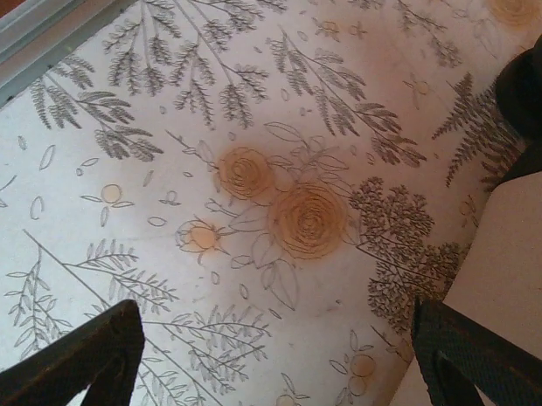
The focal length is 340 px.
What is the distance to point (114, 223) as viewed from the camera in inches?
6.47

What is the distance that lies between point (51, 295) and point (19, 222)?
0.038 metres

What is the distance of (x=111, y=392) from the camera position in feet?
0.266

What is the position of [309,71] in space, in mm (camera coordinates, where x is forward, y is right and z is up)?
(182, 20, 71)

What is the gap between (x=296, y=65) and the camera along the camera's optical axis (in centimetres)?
18.2

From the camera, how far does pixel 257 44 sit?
0.181 m

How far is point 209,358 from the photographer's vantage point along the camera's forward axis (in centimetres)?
16.1

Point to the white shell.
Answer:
(509, 253)

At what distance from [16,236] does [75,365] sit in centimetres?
12.4

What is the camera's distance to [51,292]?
0.157m

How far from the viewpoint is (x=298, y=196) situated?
0.564 ft

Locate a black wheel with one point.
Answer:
[528, 87]

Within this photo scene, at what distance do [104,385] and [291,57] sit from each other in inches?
6.56

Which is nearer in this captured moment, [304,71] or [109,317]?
[109,317]

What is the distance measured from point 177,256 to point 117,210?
37mm

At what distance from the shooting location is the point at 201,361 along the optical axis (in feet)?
0.525

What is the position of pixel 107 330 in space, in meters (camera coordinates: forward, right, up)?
(0.077, -0.037, -0.029)

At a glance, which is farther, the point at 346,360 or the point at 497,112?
the point at 497,112

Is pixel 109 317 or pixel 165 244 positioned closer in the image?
pixel 109 317
